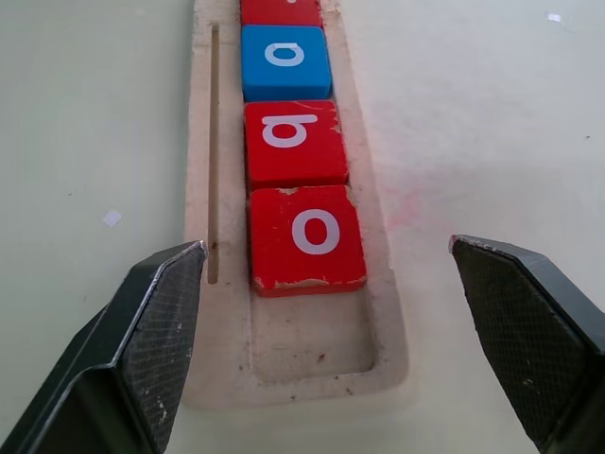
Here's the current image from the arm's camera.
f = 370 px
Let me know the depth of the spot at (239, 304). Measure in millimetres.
about 107 mm
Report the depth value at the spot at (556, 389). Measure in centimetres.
about 6.3 cm
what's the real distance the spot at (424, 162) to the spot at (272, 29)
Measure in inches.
about 3.0 in
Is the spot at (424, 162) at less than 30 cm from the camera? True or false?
true
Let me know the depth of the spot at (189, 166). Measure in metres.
about 0.124 m
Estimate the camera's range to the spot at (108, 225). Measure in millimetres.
about 117 mm
